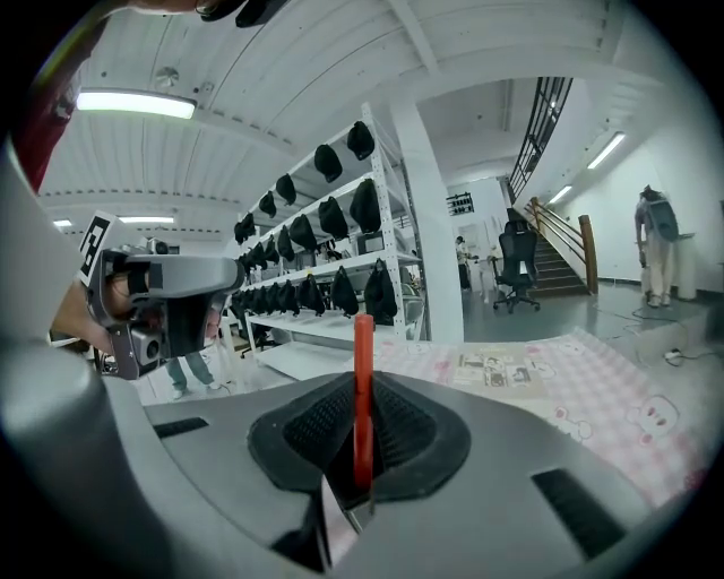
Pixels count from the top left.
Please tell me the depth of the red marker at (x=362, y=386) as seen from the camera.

roughly 0.10m

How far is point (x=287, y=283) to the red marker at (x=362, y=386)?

roughly 1.27m

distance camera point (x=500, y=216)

roughly 2.44m

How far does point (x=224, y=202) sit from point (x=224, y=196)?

roughly 0.24m

